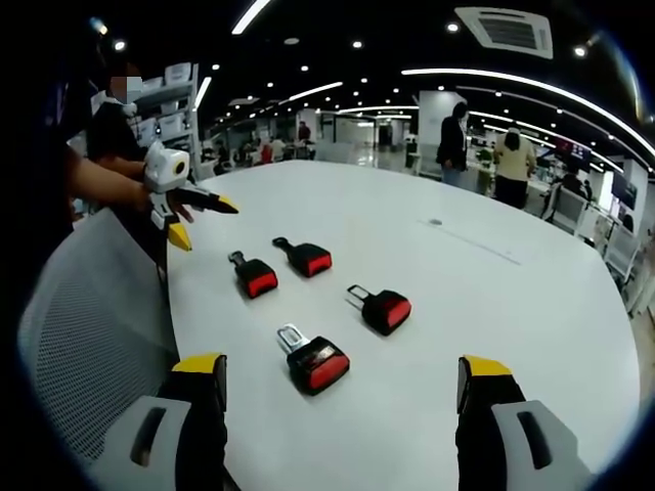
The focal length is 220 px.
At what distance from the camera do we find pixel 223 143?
5.330m

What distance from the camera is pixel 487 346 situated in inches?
8.19

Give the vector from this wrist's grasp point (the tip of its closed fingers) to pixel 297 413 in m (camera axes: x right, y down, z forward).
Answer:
(-0.039, 0.090, 0.036)

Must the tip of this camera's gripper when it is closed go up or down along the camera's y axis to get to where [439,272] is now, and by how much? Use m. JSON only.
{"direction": "up", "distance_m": 0.027}

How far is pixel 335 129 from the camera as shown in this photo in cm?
563.2

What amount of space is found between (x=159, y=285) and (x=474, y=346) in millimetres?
530

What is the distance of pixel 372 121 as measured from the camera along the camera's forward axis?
547.9 centimetres

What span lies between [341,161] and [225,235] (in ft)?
4.159

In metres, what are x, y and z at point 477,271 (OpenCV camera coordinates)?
(0.272, 0.035, 0.347)

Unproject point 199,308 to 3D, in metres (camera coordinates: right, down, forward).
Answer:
(-0.206, 0.084, 0.277)

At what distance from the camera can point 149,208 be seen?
0.811 ft

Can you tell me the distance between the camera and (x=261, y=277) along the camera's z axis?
30.0 cm

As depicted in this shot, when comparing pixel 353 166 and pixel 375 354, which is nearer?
pixel 375 354

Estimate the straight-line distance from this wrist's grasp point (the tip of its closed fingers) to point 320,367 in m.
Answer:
0.072

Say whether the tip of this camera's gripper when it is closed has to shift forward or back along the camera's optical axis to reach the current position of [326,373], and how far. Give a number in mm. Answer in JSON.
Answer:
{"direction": "forward", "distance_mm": 55}

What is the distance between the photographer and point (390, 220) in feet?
1.810

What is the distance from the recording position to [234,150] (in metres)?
5.452

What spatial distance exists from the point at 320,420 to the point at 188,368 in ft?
0.452

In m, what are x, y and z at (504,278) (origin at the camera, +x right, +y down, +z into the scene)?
(0.326, 0.049, 0.322)

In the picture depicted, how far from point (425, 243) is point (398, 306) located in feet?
0.792

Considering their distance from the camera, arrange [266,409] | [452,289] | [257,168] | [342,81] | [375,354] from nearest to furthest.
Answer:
1. [266,409]
2. [375,354]
3. [452,289]
4. [257,168]
5. [342,81]

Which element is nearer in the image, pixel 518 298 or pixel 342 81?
pixel 518 298

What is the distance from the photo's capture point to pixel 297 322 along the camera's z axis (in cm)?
26.4

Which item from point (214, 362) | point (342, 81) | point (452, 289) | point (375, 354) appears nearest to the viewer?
point (214, 362)

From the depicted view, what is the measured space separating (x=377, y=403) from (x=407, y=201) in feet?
2.170

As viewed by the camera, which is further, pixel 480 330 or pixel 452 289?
pixel 452 289

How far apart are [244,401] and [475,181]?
3.430m
